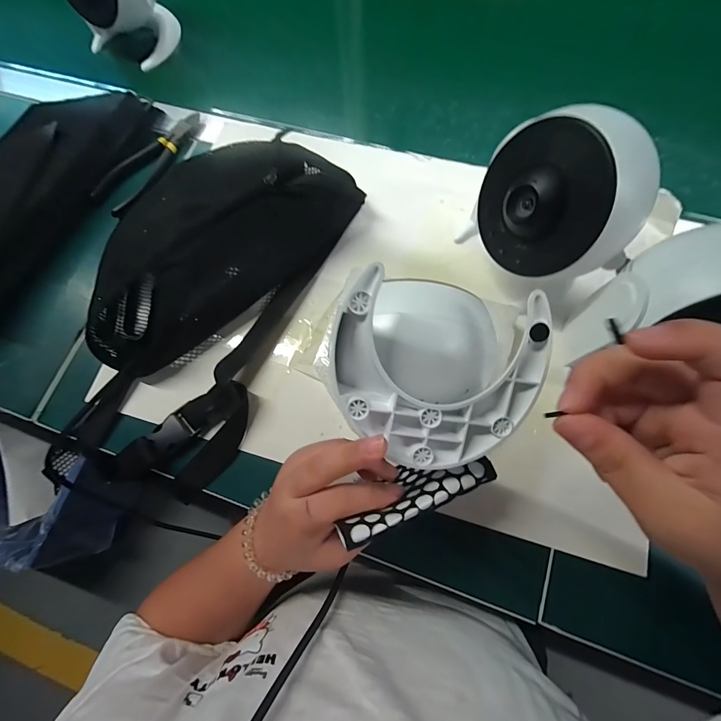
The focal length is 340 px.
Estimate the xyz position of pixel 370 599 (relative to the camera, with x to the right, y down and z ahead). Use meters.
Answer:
(0.008, 0.196, 0.279)

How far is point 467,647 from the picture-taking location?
23.2cm

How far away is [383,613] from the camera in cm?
26.1

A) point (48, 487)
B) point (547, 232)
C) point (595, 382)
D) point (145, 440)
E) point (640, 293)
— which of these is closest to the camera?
point (595, 382)

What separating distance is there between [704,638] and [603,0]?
3.563 feet

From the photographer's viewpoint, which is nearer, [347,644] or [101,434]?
[347,644]

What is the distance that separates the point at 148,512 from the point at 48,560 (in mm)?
214

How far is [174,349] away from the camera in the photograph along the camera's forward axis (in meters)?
0.320

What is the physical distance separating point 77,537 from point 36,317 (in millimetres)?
758

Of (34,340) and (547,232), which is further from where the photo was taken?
(34,340)

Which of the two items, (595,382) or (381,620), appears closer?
(595,382)

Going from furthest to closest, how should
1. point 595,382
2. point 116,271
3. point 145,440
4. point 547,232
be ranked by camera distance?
point 116,271, point 145,440, point 547,232, point 595,382

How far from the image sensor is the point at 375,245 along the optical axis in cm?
35.0

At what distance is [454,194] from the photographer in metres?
0.362

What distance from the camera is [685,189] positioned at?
363 mm

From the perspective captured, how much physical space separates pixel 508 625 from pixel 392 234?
1.382 ft

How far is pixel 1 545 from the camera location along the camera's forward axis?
747 millimetres

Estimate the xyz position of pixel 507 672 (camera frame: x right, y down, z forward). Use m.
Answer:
(0.094, 0.200, 0.218)

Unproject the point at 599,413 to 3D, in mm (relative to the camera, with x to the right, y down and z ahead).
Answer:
(112, 25, 160)

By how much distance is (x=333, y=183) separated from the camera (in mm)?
318

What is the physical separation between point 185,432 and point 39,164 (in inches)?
12.64

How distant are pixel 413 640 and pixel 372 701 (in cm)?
4.9

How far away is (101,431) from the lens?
0.312 meters
